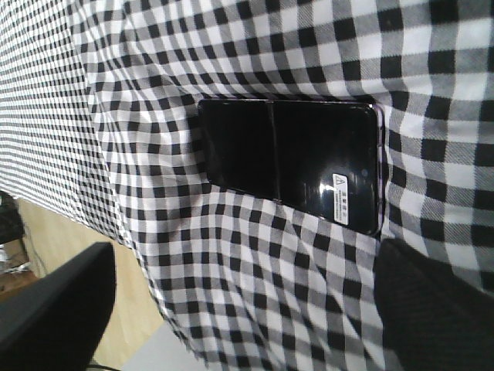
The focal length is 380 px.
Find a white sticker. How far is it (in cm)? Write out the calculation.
Location: (340, 196)
Endpoints: (340, 174), (341, 223)
Apparent size = √((341 − 340)² + (223 − 174)²) = 49 px
Actual size ≈ 3.0 cm
Distance from the camera = focal length × actual size / apparent size = 380 × 3.0 / 49 = 23.3 cm
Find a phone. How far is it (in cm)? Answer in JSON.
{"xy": [289, 166], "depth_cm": 25.6}
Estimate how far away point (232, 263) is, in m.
0.295
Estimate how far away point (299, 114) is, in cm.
23.6
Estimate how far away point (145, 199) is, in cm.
34.1
